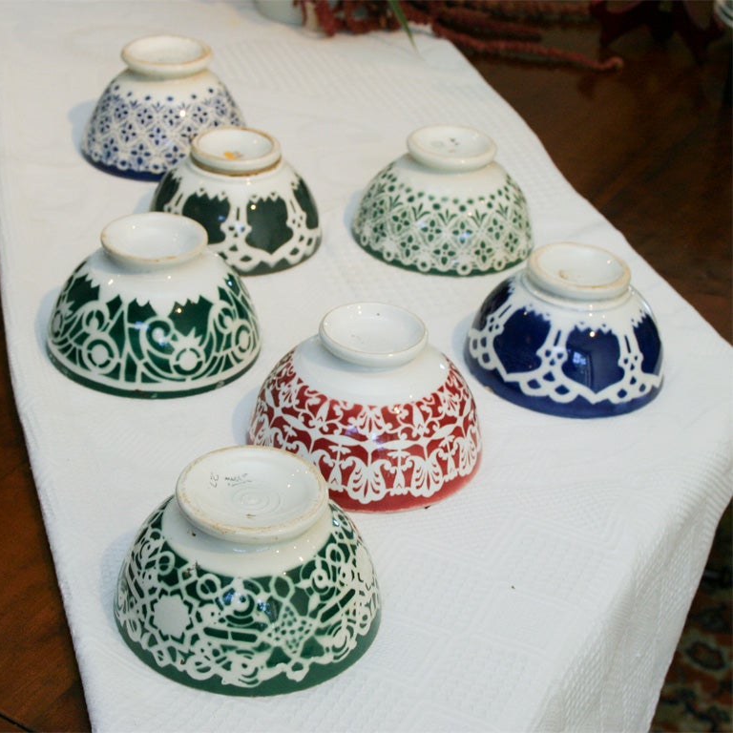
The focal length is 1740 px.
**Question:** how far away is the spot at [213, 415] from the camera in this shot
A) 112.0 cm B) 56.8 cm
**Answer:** A

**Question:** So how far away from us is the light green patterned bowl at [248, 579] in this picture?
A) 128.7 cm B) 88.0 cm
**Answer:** B

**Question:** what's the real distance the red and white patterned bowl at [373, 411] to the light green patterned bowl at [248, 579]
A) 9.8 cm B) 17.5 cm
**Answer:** B

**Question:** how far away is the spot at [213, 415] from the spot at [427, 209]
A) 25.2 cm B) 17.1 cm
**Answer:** A

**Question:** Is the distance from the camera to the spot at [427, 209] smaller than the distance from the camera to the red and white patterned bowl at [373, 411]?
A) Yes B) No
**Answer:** B

